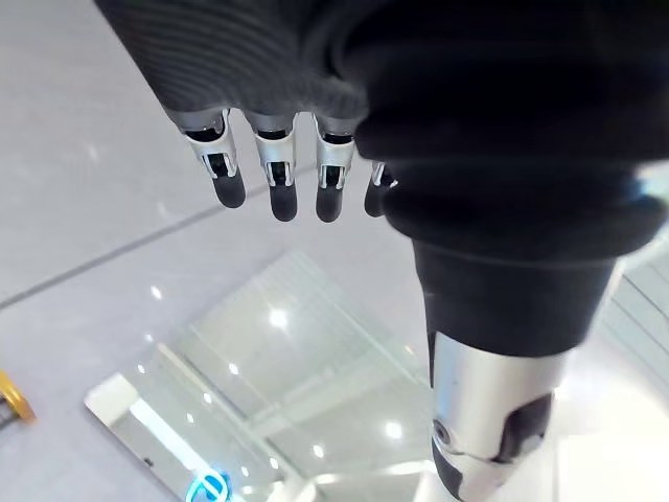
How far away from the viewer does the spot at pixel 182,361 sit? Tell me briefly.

The spot at pixel 182,361 has a depth from the camera of 53.7 centimeters.

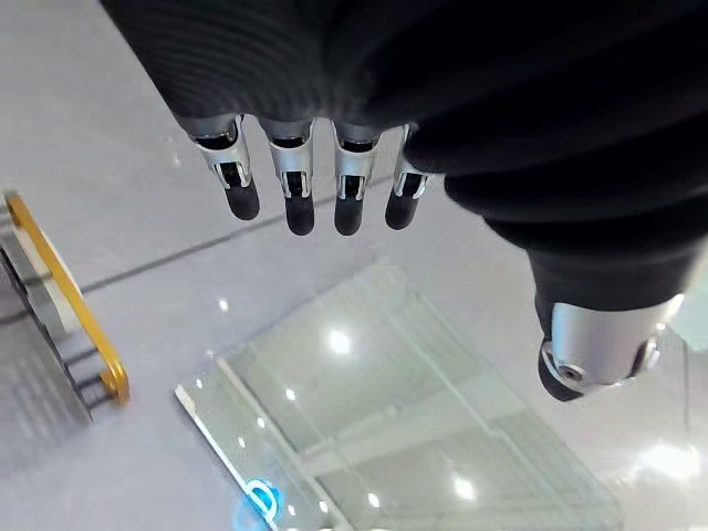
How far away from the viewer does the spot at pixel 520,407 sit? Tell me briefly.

The spot at pixel 520,407 has a depth from the camera of 83.8 centimeters.

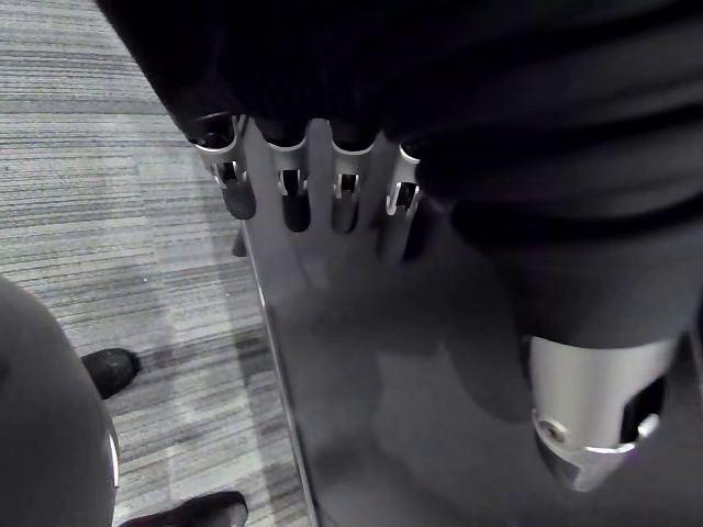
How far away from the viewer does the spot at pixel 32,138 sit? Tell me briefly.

The spot at pixel 32,138 has a depth from the camera of 50.3 centimeters.

